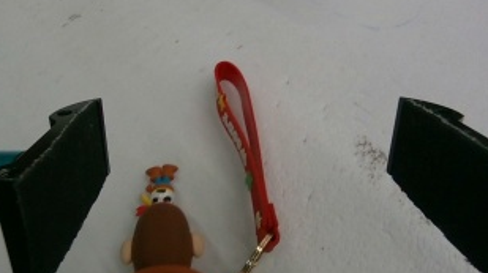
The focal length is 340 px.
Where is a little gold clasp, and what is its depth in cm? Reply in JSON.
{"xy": [248, 269], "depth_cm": 15.4}
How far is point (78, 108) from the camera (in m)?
0.088
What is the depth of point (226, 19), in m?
0.254
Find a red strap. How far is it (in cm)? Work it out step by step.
Location: (240, 142)
Opposite edges: (225, 62), (266, 250)
Size in the image = sqrt((266 - 225)**2 + (250 - 62)**2) = 192 px
Physical size ~ 10.9 cm
Depth = focal length * physical size / size in the image = 340 * 10.9 / 192 = 19.3 cm
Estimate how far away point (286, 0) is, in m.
0.266
